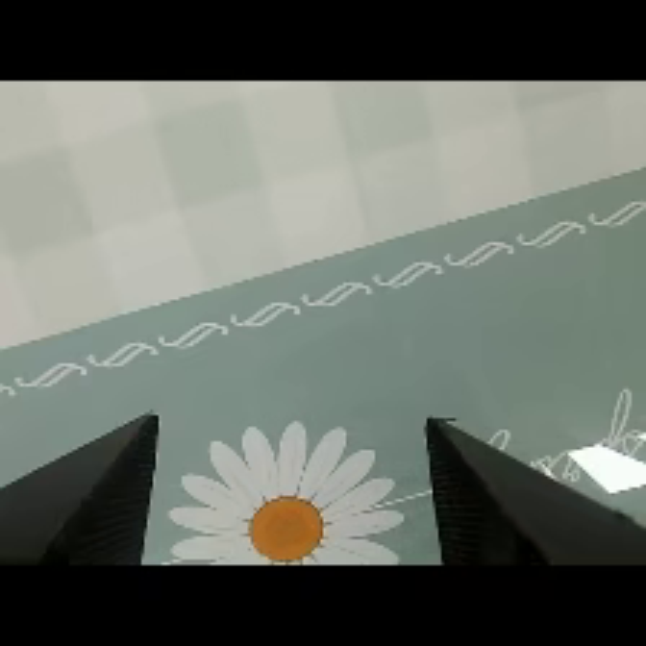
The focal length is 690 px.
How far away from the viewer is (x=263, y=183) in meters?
0.31

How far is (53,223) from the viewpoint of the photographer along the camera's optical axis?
0.31 metres

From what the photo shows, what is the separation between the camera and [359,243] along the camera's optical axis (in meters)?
0.32

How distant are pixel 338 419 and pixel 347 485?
0.121 feet

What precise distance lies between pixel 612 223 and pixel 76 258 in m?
0.25

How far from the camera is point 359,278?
32.6 centimetres

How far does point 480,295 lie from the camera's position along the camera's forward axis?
33.3 centimetres

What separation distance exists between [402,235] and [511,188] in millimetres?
55

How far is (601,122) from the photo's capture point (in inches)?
12.38

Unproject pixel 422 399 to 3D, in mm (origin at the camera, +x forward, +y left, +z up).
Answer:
(345, -60, -33)

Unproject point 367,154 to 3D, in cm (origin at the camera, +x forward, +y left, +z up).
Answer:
(31.0, -3.0, 8.1)

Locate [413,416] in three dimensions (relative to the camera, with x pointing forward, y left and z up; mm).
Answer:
(347, -57, -41)

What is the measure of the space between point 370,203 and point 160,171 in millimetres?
95

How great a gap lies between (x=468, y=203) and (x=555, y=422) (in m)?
0.12

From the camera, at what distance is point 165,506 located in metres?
0.35

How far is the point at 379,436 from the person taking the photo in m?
0.35

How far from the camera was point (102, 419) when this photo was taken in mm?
334

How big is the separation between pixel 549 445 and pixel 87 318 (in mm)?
239
